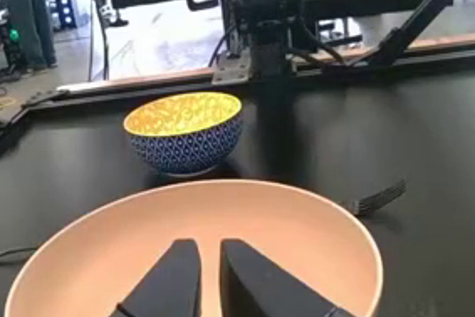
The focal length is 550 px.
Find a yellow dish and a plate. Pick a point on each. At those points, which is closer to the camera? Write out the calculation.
Yellow dish: pixel (182, 114), depth: about 60.4 cm
Plate: pixel (84, 269), depth: about 37.3 cm
Compare the depths: 37.3 < 60.4
Closer to the camera: plate
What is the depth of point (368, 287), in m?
0.281
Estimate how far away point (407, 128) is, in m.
0.563
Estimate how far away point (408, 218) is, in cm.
41.8
